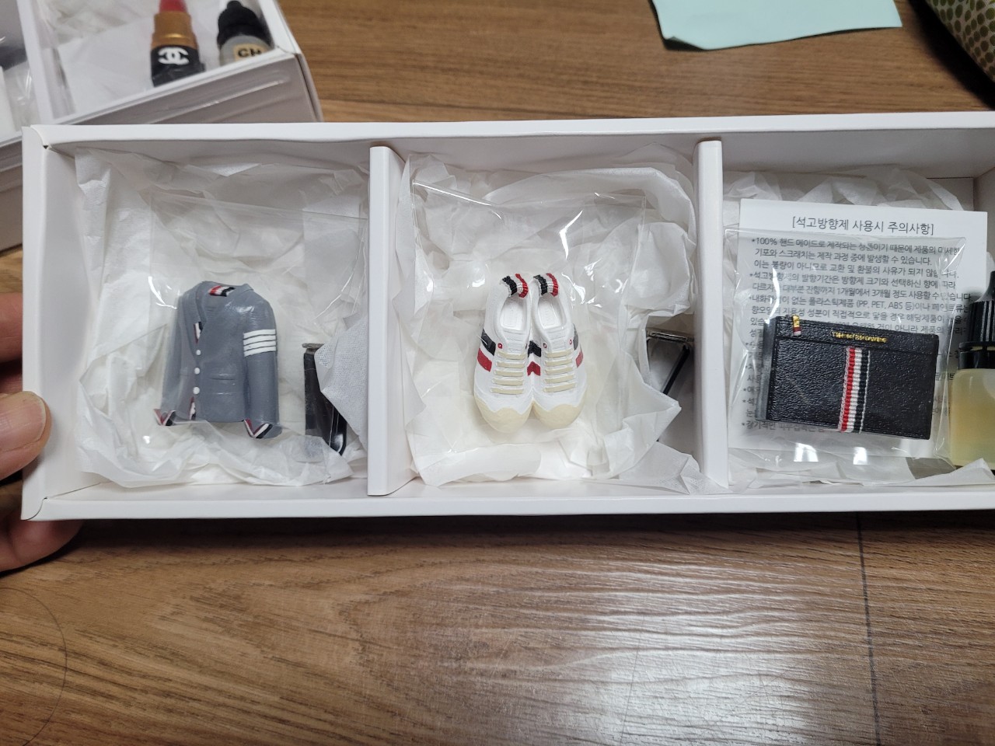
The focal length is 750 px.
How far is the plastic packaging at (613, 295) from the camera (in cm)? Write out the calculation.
Edge pixels: (545, 172), (545, 478)
True span ≈ 9.5 cm
Apparent span = 478 − 172 = 306 px
Distance = focal length × true span / apparent span = 750 × 9.5 / 306 = 23.3 cm
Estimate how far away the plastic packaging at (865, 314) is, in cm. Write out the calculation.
Edge pixels: (845, 235), (845, 482)
True span ≈ 7.5 cm
Apparent span = 482 − 235 = 247 px
Distance = focal length × true span / apparent span = 750 × 7.5 / 247 = 22.8 cm
